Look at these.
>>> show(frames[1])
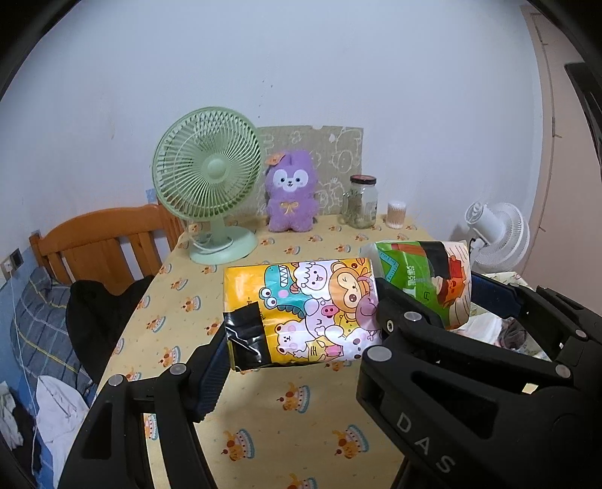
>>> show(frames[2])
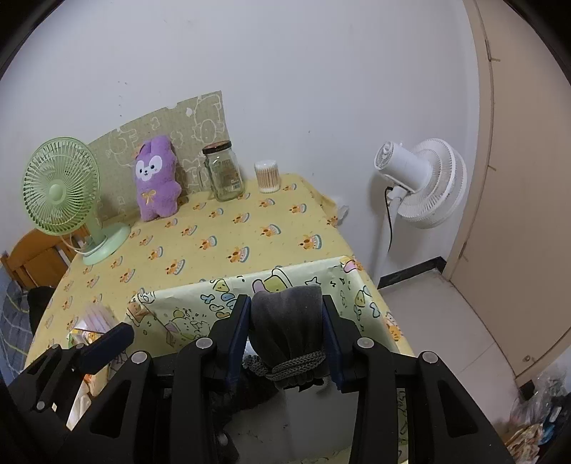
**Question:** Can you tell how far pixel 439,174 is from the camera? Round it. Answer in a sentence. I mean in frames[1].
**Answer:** The z-distance from the camera to pixel 439,174 is 27 inches.

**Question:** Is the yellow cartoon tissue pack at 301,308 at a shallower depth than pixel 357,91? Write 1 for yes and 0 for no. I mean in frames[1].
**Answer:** 1

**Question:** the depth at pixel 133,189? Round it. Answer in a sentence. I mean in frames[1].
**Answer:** The photo places pixel 133,189 at a depth of 23 inches.

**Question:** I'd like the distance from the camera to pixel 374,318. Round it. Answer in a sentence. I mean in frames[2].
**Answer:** The distance from the camera to pixel 374,318 is 5 inches.

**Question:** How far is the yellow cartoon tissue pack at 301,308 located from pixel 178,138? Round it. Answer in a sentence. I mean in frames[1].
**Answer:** Taking depth into account, the yellow cartoon tissue pack at 301,308 and pixel 178,138 are 14 inches apart.

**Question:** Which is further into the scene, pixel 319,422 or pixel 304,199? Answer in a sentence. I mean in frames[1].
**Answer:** Of the pair pixel 319,422 and pixel 304,199, the one farther out is pixel 304,199.

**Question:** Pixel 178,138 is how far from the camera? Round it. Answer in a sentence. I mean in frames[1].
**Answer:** Measured from the camera, pixel 178,138 is 12 inches away.

